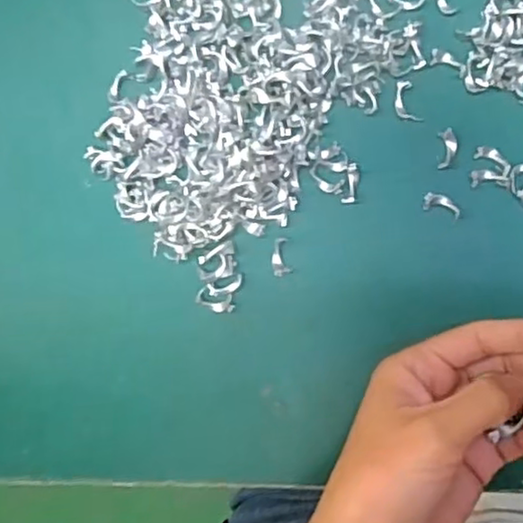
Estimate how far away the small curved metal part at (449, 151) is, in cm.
32.2
